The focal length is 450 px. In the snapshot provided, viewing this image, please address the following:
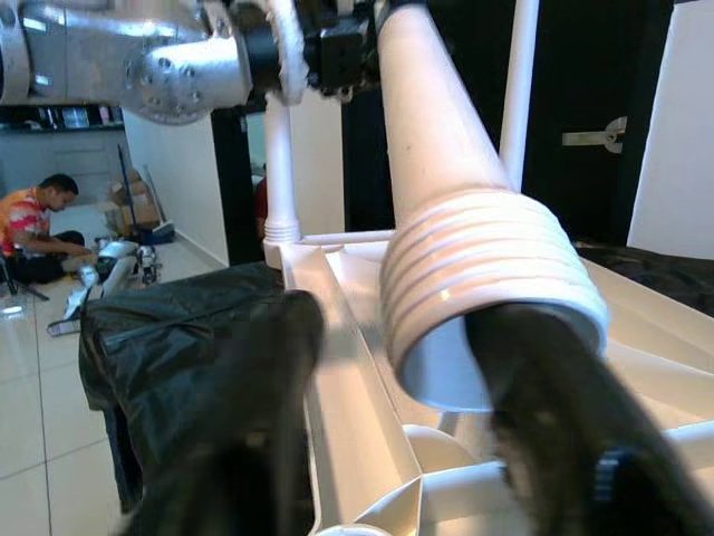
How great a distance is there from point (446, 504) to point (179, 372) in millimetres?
243

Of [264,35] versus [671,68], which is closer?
[264,35]

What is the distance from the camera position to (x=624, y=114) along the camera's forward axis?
2.526ft

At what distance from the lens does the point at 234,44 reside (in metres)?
0.24

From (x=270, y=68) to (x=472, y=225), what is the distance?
0.716 feet

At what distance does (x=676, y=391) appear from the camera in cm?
30.6

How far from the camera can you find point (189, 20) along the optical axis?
23.3cm

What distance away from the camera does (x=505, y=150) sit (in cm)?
65.4

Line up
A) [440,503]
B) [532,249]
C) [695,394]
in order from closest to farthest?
[532,249] < [440,503] < [695,394]

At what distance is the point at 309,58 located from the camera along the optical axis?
0.27 meters

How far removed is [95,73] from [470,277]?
8.95 inches

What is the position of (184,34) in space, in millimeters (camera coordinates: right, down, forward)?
(-90, -119, 231)

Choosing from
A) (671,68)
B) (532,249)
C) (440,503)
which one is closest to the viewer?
(532,249)

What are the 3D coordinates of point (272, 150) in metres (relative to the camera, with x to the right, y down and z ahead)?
(-0.111, -0.148, 0.585)

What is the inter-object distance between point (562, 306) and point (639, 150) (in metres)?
0.77

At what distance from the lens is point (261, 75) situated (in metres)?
0.26

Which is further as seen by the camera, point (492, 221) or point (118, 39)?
point (118, 39)

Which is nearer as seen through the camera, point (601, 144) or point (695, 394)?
point (695, 394)

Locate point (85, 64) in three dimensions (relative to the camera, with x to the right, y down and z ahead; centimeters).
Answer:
(-13.3, -9.7, 21.7)

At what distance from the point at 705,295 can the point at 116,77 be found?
1.965 feet

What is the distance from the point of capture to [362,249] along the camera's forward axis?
59.1 cm

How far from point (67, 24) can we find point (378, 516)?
0.27 m

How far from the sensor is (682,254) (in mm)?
667
